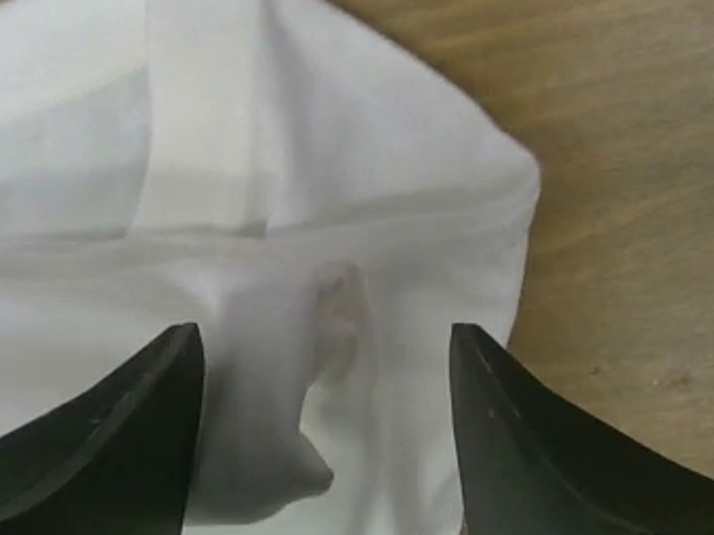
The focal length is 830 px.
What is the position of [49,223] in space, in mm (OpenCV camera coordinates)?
(-80, -11, 212)

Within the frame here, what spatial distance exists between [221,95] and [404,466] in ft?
0.318

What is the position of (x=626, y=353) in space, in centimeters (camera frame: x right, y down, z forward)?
(6.4, 2.1, 19.7)

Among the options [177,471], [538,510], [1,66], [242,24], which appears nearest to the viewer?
[538,510]

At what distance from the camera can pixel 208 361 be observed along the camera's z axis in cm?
16.3

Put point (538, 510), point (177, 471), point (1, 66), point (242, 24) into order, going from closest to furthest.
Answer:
point (538, 510), point (177, 471), point (242, 24), point (1, 66)

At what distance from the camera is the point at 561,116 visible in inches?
7.32

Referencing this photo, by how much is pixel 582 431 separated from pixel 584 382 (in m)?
0.110

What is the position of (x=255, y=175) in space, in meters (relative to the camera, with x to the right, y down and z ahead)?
(-0.023, -0.021, 0.190)

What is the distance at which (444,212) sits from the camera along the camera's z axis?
0.608 feet

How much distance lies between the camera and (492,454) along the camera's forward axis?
0.108 m

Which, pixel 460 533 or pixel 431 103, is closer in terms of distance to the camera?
pixel 431 103

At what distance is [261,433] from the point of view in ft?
0.516

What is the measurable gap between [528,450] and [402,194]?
107 millimetres

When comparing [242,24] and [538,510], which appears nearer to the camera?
[538,510]

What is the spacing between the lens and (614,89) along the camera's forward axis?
0.183 metres

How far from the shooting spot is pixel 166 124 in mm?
195

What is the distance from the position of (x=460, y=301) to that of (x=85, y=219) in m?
0.098

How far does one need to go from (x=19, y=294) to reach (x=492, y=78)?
0.401 ft

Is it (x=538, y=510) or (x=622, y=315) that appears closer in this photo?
(x=538, y=510)

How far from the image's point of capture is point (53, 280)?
197 millimetres

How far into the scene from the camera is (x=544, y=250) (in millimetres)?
194

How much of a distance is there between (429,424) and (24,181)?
11.9 cm
